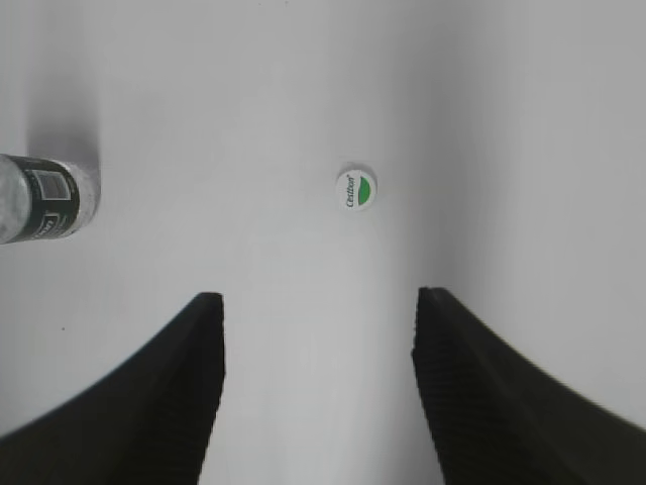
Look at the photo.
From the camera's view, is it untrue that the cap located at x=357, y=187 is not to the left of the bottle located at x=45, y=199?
No
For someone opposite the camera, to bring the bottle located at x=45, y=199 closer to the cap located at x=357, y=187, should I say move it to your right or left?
Left
